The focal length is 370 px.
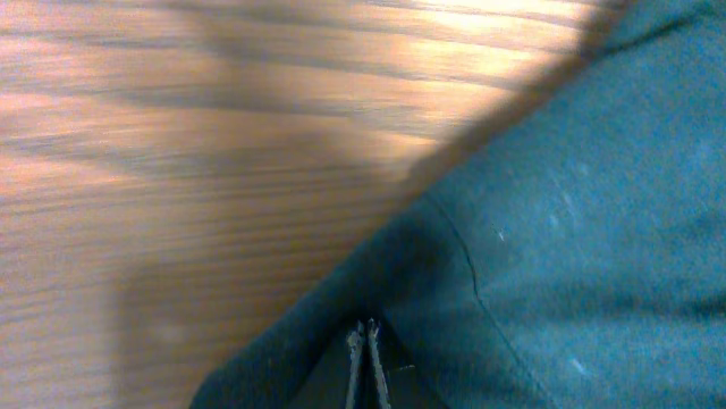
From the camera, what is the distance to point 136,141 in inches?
3.86

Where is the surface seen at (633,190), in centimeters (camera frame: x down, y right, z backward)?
(-0.5, 9.6, -13.1)

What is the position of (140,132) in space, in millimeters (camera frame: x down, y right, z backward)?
(-20, -61, -99)

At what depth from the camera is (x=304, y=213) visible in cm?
10.3

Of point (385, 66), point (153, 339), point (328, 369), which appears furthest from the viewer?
point (385, 66)

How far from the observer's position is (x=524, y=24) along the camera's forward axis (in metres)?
0.129

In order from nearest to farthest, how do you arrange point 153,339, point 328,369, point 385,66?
point 328,369 → point 153,339 → point 385,66

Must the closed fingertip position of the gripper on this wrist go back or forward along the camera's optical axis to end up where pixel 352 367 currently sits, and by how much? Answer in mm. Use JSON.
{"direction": "back", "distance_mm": 26}

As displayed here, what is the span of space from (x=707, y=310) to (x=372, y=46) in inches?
5.75

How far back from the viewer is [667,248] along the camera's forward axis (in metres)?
0.131

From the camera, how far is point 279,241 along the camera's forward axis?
101 millimetres

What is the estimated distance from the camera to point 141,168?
0.319 feet

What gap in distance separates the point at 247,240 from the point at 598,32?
0.143 metres

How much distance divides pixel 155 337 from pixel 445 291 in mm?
79

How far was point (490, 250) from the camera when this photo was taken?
4.53 inches

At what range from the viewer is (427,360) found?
0.352ft

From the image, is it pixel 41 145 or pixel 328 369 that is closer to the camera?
pixel 328 369

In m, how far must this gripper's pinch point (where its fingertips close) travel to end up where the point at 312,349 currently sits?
0.014

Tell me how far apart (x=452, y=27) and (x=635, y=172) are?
8.4cm

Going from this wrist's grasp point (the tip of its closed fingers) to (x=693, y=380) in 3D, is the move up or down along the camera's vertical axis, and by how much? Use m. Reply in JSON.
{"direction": "down", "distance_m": 0.026}

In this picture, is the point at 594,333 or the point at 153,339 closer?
the point at 153,339

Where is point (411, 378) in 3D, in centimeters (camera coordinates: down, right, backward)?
(3.0, 0.8, -6.4)

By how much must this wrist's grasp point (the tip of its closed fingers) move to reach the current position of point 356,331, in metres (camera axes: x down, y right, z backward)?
(-0.005, -0.001, 0.010)

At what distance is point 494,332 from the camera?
0.113 metres

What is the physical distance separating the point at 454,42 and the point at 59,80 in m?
0.116

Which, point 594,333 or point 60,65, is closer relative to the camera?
point 60,65

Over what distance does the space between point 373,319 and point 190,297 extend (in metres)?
0.049
